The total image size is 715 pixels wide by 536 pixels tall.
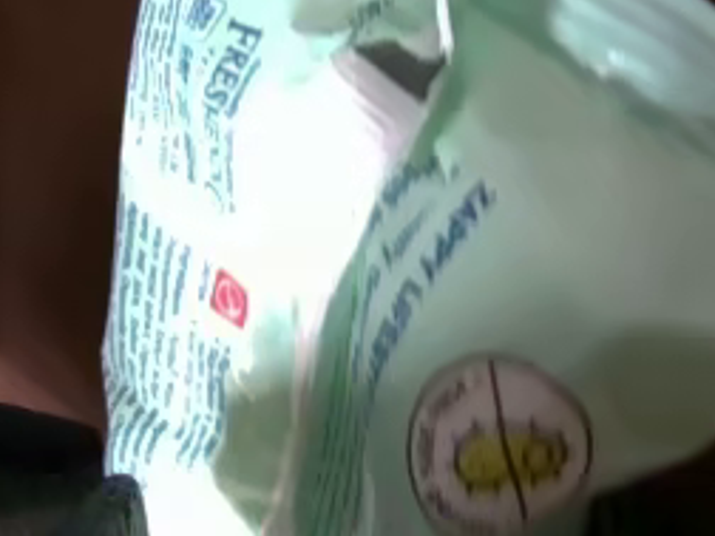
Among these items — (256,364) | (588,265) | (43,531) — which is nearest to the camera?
(588,265)

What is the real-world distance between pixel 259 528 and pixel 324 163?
40 mm

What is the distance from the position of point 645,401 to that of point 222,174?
0.043 metres

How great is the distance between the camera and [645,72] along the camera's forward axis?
0.236 feet

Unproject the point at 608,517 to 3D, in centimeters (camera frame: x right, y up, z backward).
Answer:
(2.2, -2.2, -8.3)

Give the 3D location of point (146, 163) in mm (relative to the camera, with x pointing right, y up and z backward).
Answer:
(-23, 11, -97)

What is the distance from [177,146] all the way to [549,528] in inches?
1.98

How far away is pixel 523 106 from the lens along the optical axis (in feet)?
0.232

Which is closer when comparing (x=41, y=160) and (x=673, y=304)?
(x=673, y=304)

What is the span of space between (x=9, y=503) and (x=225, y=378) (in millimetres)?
48

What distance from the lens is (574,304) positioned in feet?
0.230

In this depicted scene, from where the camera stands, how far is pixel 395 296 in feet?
0.239

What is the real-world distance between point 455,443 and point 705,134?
31mm

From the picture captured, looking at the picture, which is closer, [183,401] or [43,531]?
[183,401]

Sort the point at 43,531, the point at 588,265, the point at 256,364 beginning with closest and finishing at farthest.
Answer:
the point at 588,265
the point at 256,364
the point at 43,531

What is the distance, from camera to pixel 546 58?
0.236 ft

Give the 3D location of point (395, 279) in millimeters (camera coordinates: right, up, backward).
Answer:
(3, -1, -73)

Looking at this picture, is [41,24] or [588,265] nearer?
[588,265]

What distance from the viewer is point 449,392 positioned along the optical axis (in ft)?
0.239

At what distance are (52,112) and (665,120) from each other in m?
0.100

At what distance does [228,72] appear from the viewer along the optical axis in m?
0.085

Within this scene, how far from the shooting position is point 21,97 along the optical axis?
145 millimetres

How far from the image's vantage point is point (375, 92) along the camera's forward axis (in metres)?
0.075
